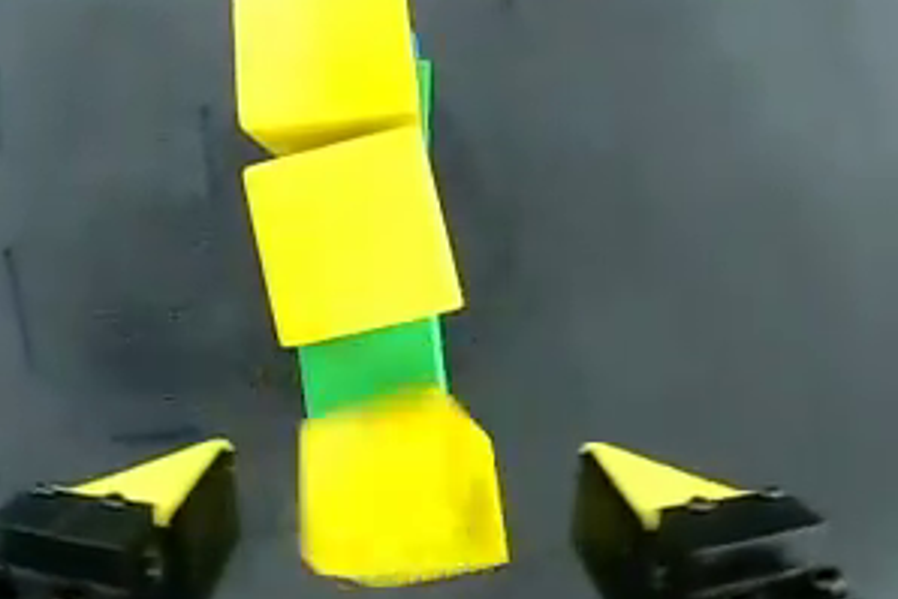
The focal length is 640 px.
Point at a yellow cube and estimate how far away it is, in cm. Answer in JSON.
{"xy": [323, 37], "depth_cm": 10.3}
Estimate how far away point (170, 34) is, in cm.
19.8
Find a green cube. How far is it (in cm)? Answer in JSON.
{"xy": [390, 359], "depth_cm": 12.5}
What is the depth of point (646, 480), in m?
0.088
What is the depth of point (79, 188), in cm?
19.5
